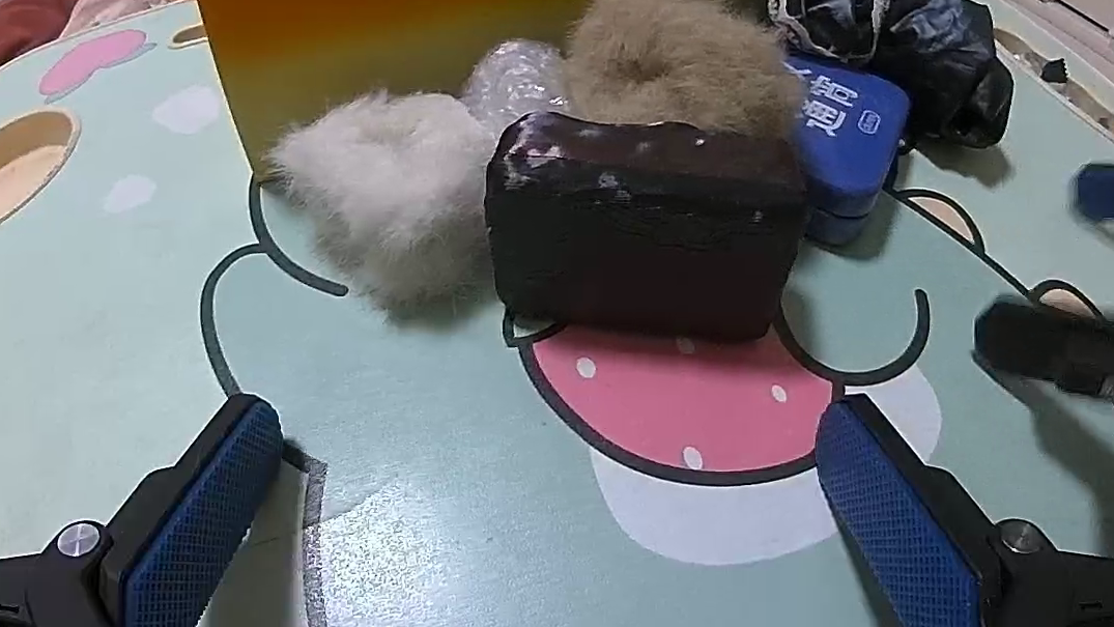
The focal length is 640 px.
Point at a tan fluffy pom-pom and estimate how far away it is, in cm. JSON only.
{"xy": [684, 64], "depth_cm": 13.4}
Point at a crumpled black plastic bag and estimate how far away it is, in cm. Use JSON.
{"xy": [933, 44], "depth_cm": 16.6}
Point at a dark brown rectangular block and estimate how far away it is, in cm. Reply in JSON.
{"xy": [643, 240], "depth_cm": 11.6}
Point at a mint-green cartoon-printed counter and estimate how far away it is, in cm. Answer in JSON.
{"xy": [31, 354], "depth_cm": 12.6}
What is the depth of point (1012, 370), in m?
0.11
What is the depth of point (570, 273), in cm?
12.4
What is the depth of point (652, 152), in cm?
11.5
